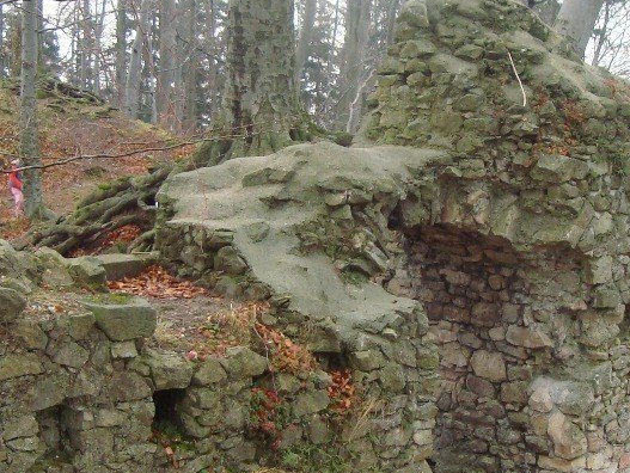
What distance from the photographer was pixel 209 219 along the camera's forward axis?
23.1 feet

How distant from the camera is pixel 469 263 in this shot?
8.28 m

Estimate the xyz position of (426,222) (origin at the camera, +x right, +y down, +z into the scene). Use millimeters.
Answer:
(975, -115, 7826)

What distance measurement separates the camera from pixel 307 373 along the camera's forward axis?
5743mm

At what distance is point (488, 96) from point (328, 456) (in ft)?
12.2

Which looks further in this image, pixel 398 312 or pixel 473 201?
pixel 473 201

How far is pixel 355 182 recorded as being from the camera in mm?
7072

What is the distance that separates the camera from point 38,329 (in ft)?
15.6

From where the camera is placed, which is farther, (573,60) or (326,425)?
(573,60)

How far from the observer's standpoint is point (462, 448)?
829 cm

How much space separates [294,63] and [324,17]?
22.4 meters

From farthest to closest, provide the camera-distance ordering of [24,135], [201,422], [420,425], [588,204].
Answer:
[24,135]
[588,204]
[420,425]
[201,422]

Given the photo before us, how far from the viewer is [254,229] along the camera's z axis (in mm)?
6755

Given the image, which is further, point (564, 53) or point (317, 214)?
point (564, 53)

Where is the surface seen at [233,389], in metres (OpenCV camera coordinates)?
(-0.49, 0.93, 5.42)

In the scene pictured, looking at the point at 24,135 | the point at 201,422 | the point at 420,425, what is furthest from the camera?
the point at 24,135

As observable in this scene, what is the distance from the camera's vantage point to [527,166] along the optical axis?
775cm

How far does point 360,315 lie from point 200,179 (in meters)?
2.34

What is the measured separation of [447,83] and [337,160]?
1.47 meters

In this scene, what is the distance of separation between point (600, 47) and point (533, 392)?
56.8 ft

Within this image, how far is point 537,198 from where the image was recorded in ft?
25.3

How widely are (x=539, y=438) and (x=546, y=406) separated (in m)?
0.31

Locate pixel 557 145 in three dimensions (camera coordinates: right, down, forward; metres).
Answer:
(2.10, -0.79, 7.75)
